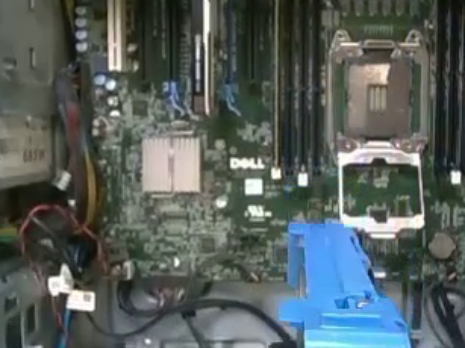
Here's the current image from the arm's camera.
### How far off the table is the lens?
48.3 cm

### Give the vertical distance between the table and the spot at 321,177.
1.6 cm

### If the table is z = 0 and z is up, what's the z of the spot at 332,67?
1.6 cm

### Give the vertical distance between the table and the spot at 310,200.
1.5 cm

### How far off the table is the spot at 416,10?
2.0 cm

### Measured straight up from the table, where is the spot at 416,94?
1.7 cm

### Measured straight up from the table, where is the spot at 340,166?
2.5 cm

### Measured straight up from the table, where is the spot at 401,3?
1.7 cm

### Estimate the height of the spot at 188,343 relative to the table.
0.0 cm

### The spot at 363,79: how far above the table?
1.7 cm

